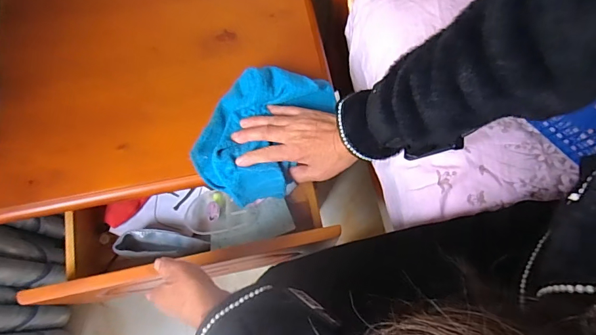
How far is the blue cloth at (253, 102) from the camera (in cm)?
53.0
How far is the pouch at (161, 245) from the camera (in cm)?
63.3
